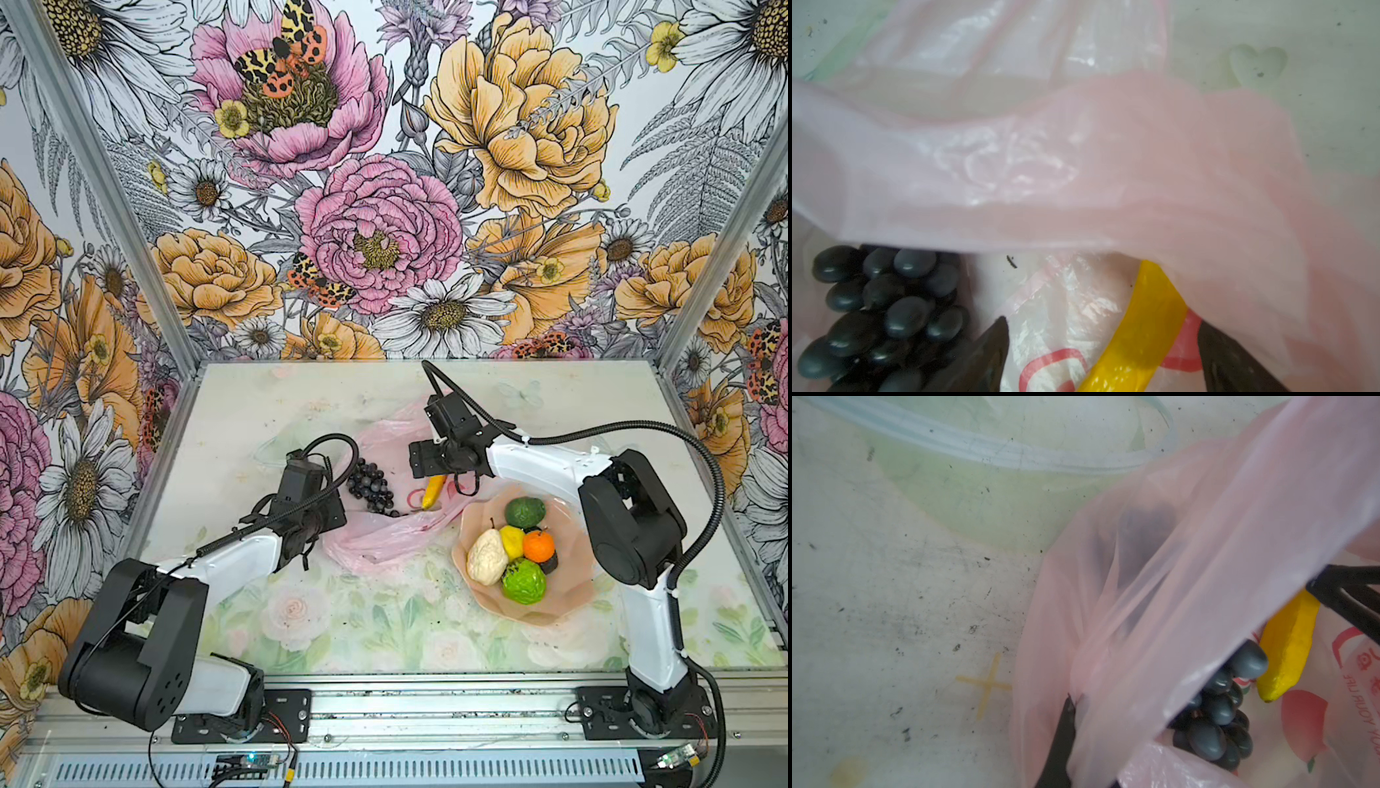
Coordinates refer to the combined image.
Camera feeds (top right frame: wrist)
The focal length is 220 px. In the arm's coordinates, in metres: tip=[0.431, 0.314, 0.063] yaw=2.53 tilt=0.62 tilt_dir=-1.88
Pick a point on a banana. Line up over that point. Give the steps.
Banana: at (1147, 325)
Where the gripper would land: (1117, 299)
Error right in the image ~ 0.018 m
Error up in the image ~ -0.005 m
Image right, in the arm's axes = (cos(yaw), sin(yaw)) = (cos(2.53), sin(2.53)) = (-0.819, 0.574)
Image up, in the arm's axes = (-sin(yaw), cos(yaw)) = (-0.574, -0.819)
Move = error right * image right + error up * image up = 0.018 * (-0.819, 0.574) + (-0.005) * (-0.574, -0.819) = (-0.012, 0.014) m
Target = tip + move = (0.431, 0.314) + (-0.012, 0.014) = (0.419, 0.328) m
Length of the move = sqrt((-0.012)**2 + 0.014**2) = 0.018 m
Already lined up (within 0.02 m)? 0.018 < 0.02, so yes
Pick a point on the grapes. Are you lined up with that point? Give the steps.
Grapes: at (885, 314)
Where the gripper would land: (1117, 299)
Error right in the image ~ -0.117 m
Error up in the image ~ 0.000 m
Image right, in the arm's axes = (cos(yaw), sin(yaw)) = (cos(2.53), sin(2.53)) = (-0.819, 0.574)
Image up, in the arm's axes = (-sin(yaw), cos(yaw)) = (-0.574, -0.819)
Move = error right * image right + error up * image up = -0.117 * (-0.819, 0.574) + 0.000 * (-0.574, -0.819) = (0.096, -0.067) m
Target = tip + move = (0.431, 0.314) + (0.096, -0.067) = (0.527, 0.247) m
Length of the move = sqrt(0.096**2 + (-0.067)**2) = 0.117 m
Lined up (within 0.02 m)? 0.117 >= 0.02, so no
